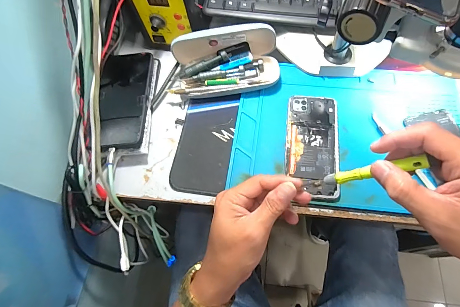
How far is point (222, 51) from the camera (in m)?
0.40
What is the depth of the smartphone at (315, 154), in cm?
40.2
